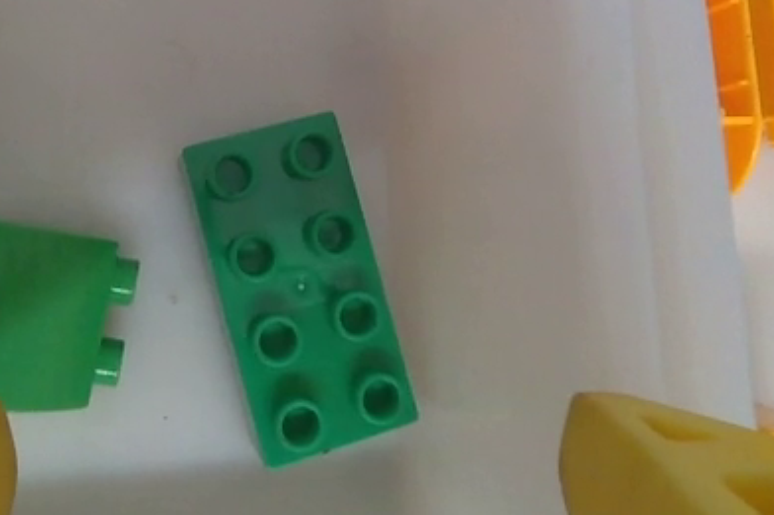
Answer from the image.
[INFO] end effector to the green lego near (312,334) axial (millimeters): 50
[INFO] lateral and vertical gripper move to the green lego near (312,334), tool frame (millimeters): right by 6 and down by 26
